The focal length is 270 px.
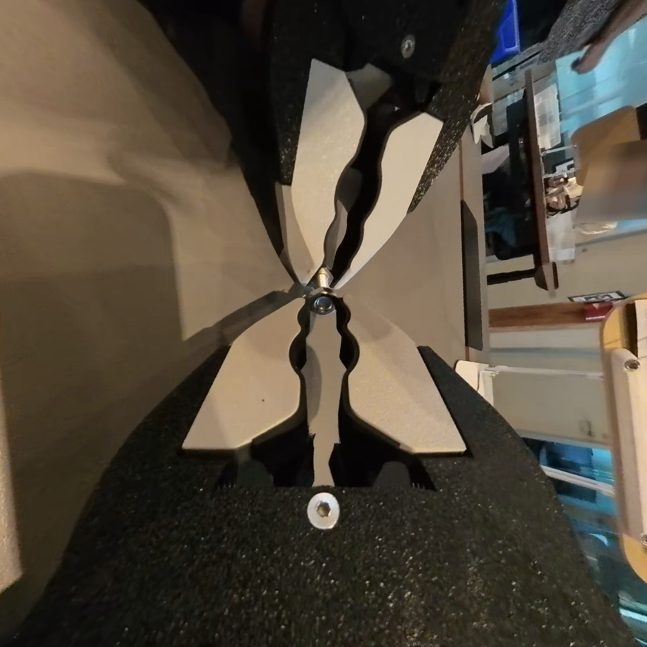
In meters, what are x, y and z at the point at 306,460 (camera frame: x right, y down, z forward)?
(-0.010, 0.078, 0.154)

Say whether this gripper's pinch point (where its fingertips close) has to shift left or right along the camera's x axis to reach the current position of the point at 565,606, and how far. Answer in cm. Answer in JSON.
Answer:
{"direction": "right", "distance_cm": 3.4}

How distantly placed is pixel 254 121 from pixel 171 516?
0.174 m

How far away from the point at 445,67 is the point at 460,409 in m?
0.126

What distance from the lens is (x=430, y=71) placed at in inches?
4.07

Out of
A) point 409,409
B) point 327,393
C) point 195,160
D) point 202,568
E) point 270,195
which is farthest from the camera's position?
point 327,393

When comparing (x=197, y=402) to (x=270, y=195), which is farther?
(x=270, y=195)

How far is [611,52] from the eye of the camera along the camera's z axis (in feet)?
10.710

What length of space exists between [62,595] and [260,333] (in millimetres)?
72

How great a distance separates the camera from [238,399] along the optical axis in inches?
2.91

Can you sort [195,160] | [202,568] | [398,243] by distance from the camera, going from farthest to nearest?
[398,243], [195,160], [202,568]

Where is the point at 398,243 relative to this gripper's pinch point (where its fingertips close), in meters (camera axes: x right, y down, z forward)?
(0.074, -0.069, 0.125)

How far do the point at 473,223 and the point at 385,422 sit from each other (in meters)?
0.561

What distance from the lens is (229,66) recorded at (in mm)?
138

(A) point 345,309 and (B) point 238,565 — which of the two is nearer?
(B) point 238,565

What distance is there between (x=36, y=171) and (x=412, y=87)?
135 mm

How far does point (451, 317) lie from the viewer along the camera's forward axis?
1.229 ft

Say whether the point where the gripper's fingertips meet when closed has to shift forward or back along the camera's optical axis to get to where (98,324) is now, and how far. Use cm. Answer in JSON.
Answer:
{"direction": "back", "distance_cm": 5.1}

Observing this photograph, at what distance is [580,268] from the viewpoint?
3048mm

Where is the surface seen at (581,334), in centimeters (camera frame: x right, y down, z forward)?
(267.6, 11.7, 282.0)

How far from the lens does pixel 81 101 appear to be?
9.3 centimetres

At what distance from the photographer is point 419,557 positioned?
0.140 ft

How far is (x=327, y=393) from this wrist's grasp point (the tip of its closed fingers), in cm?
6.4

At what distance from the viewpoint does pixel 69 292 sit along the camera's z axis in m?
0.087

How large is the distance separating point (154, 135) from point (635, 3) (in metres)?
2.599

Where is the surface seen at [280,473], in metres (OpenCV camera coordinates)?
(-0.022, 0.077, 0.140)

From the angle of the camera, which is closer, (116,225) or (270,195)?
(116,225)
